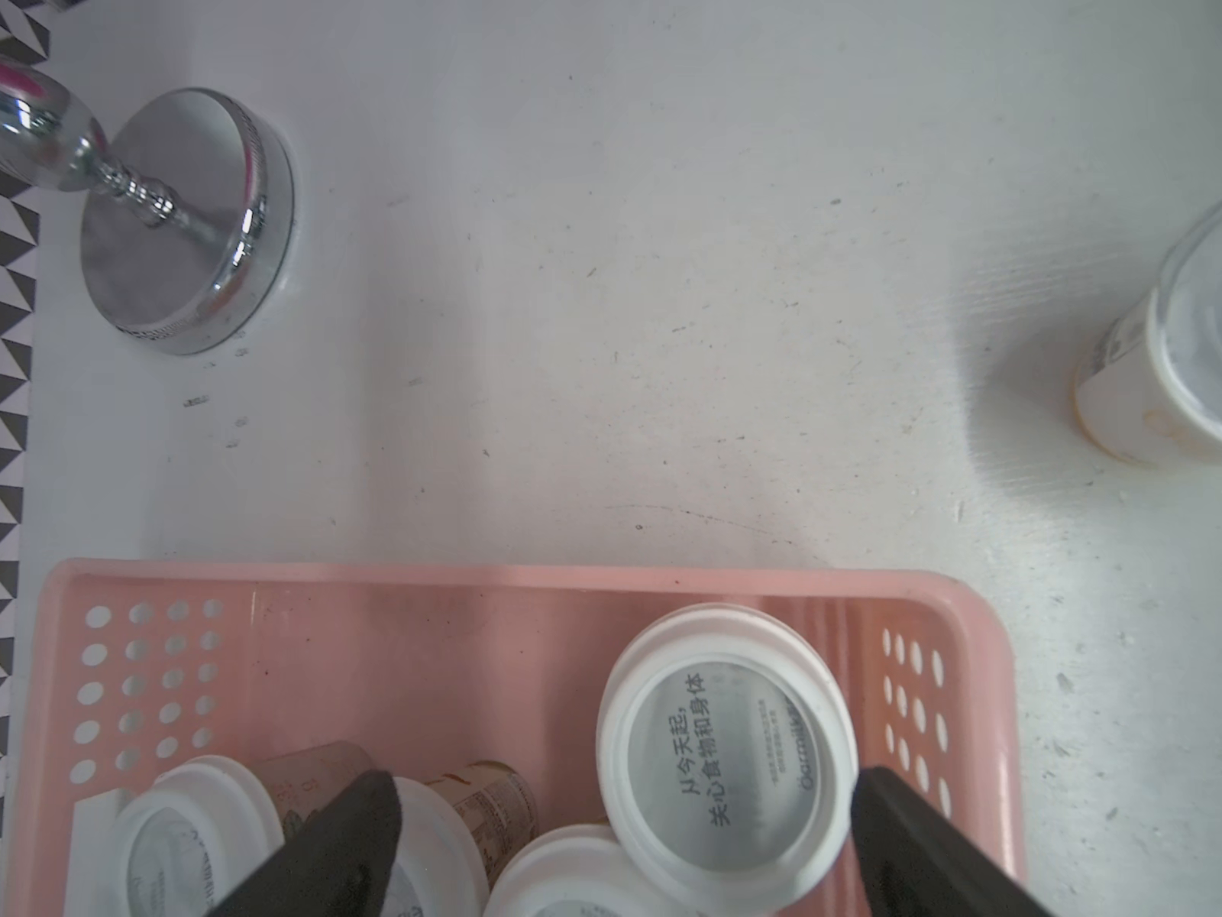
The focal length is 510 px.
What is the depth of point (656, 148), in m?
0.241
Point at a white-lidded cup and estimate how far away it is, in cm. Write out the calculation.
Position in the image: (725, 737)
Opposite edges: (597, 760), (858, 760)
Span in the image = 858 − 597 = 261 px
Physical span ≈ 6.6 cm
Distance = focal length × physical span / span in the image = 510 × 6.6 / 261 = 12.9 cm
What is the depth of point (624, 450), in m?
0.231
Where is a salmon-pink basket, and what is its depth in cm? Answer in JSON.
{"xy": [450, 666], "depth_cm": 24.4}
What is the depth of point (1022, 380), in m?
0.191
